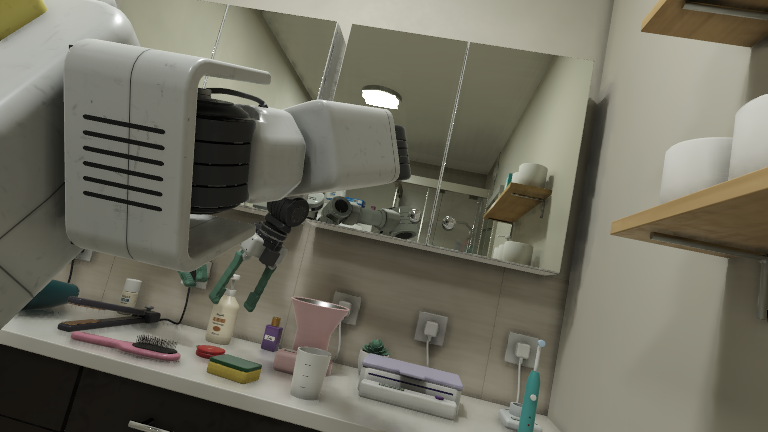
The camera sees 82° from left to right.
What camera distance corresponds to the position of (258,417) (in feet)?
2.82

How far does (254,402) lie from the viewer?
836 millimetres

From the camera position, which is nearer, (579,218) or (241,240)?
(241,240)

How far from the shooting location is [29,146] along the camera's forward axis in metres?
0.37

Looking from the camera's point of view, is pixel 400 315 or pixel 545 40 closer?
pixel 400 315

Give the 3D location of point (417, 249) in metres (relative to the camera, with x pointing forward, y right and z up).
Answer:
(1.331, 0.101, -0.101)

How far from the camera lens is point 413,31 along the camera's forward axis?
57.10 inches

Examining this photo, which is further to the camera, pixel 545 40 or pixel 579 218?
pixel 545 40

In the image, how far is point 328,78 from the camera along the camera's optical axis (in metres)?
1.33

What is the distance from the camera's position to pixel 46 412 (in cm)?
89.7

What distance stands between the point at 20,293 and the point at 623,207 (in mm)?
1065

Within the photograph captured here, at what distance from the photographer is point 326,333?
1.12 meters

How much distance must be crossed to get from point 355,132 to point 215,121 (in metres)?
0.18

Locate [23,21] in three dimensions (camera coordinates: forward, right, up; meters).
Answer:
(0.423, -0.345, 0.186)

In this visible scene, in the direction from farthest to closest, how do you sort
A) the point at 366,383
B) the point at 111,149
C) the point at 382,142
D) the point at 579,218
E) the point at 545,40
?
the point at 545,40
the point at 579,218
the point at 366,383
the point at 382,142
the point at 111,149

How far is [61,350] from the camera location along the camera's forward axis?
2.908ft

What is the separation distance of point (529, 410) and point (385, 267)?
0.57 m

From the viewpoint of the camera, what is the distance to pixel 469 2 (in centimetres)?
144.9

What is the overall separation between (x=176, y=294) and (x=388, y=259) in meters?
0.67

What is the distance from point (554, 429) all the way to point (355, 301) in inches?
24.29

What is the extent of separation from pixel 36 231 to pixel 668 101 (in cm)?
104.3

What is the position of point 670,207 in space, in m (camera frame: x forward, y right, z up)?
(0.481, 0.312, 0.009)

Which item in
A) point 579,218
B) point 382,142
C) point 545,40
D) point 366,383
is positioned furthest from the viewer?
point 545,40
